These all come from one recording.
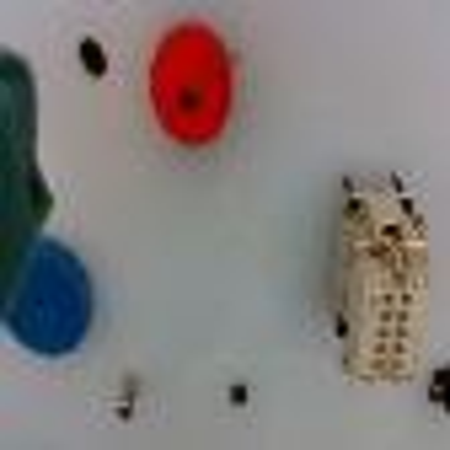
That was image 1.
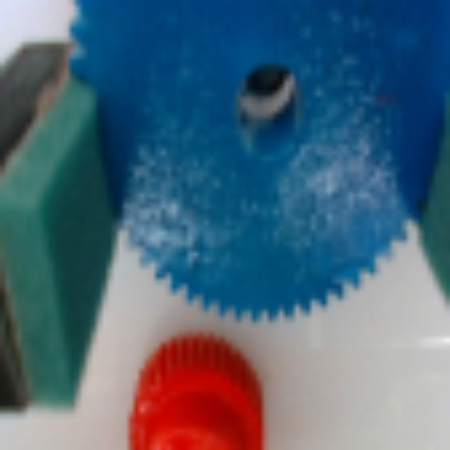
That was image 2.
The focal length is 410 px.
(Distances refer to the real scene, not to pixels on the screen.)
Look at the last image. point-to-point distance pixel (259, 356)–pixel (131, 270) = 10.9 cm
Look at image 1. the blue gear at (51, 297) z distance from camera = 31.6 cm
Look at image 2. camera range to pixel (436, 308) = 27.8 cm
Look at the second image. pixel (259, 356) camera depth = 28.1 cm
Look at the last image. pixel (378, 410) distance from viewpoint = 30.7 cm
